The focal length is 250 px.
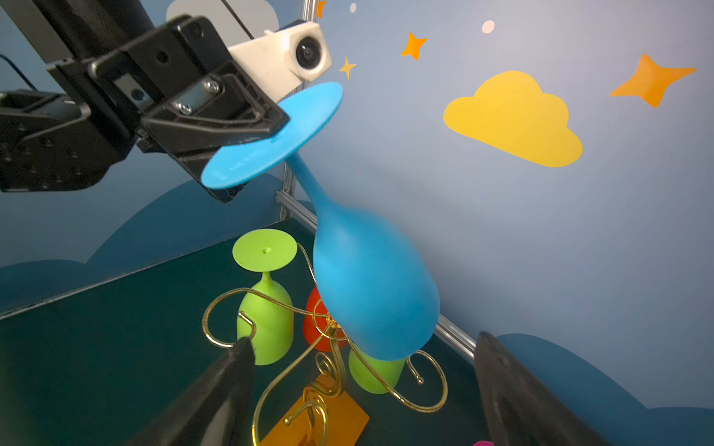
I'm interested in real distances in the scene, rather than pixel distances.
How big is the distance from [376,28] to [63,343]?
893mm

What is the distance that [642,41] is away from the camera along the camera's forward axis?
361mm

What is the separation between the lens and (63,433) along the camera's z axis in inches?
14.98

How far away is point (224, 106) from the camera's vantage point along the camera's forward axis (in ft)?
0.524

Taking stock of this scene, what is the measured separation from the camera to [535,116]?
45.8cm

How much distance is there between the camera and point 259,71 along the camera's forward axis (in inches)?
7.47

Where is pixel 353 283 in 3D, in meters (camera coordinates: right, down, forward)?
(-0.004, 0.042, 0.142)

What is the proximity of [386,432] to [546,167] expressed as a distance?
553 mm

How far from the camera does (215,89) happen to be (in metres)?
0.158

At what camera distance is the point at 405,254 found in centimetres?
15.6

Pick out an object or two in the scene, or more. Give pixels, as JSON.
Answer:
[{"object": "wine glass rack", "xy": [335, 355]}, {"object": "blue wine glass", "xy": [371, 294]}]

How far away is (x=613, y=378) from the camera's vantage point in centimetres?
47.2

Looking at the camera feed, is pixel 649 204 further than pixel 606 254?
No

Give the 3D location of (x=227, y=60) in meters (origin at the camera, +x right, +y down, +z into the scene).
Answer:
(-0.088, -0.088, 0.166)

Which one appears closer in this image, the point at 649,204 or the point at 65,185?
the point at 65,185

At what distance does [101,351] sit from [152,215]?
309 millimetres

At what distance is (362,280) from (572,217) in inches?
19.59

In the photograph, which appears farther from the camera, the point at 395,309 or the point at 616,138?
the point at 616,138
